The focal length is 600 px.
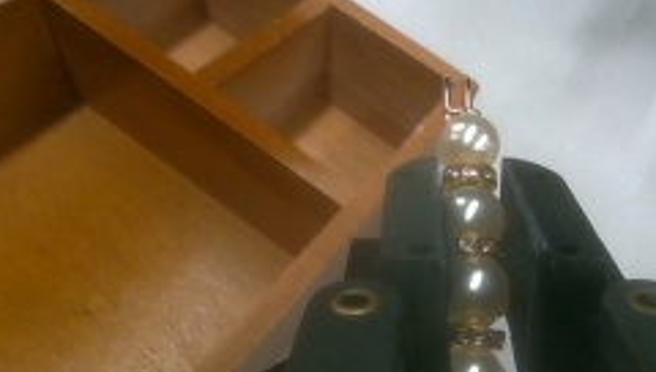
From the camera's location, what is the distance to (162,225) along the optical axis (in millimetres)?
209

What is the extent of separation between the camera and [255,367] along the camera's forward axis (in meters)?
0.150

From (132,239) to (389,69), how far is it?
10.4cm

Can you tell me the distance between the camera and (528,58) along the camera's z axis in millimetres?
285

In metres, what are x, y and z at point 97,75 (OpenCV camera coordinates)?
(-0.075, -0.037, 0.206)

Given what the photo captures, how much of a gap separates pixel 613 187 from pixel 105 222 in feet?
0.668

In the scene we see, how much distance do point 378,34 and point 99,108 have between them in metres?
0.103

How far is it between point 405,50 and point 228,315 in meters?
0.105

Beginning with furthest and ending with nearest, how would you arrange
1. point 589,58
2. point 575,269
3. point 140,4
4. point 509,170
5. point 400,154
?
point 589,58 > point 140,4 > point 400,154 > point 509,170 > point 575,269

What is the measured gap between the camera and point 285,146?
0.564ft

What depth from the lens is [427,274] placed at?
0.075 metres

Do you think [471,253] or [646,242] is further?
[646,242]

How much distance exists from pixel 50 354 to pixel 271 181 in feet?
0.261

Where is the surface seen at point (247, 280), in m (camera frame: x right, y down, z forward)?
(-0.026, 0.031, 0.202)

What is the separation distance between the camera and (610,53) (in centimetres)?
29.7

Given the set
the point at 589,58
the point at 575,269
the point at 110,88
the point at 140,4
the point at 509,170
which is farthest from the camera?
the point at 589,58

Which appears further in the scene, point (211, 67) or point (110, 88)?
point (110, 88)

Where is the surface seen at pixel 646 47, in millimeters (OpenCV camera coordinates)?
(176, -76, 305)

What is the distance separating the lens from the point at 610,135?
266 millimetres

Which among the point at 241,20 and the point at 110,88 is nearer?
the point at 110,88

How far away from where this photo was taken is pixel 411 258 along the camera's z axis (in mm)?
76

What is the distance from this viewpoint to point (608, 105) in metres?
0.276

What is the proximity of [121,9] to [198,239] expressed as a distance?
0.088m
